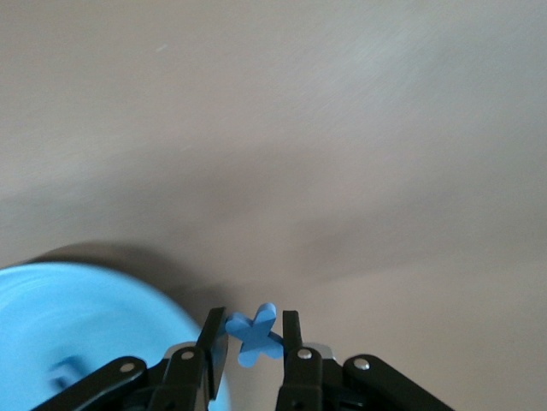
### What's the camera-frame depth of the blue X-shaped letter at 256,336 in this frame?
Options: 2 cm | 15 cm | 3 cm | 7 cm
15 cm

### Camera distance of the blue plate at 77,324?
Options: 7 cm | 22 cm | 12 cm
22 cm

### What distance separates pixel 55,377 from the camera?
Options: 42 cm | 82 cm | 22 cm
22 cm

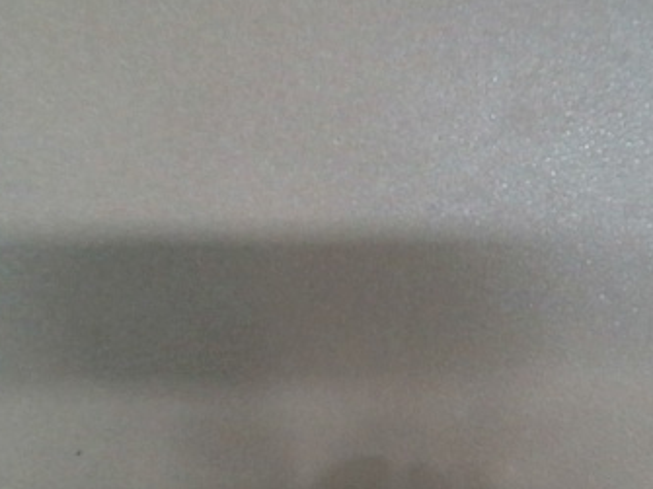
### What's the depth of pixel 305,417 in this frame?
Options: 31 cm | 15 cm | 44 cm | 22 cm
15 cm

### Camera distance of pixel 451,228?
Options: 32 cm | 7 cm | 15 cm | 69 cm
15 cm

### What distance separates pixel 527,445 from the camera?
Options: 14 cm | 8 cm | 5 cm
14 cm

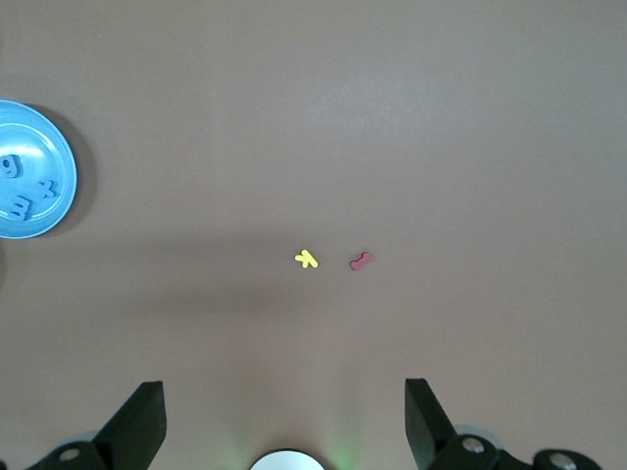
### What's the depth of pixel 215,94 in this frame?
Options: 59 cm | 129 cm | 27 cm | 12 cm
59 cm

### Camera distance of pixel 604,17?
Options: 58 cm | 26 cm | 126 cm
58 cm

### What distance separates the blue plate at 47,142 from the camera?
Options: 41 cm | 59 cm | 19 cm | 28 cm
59 cm

